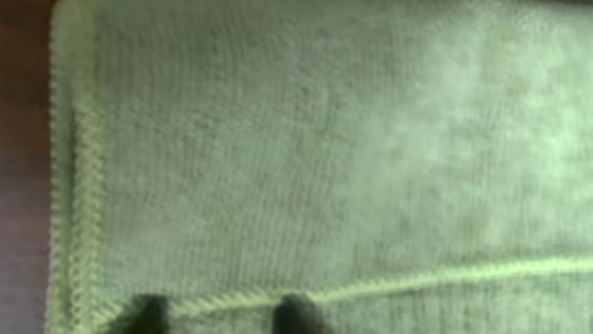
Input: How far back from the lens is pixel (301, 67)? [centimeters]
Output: 16.8
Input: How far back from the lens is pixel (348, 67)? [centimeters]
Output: 17.3
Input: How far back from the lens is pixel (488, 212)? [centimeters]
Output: 20.6
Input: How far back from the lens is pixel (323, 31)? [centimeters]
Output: 17.0
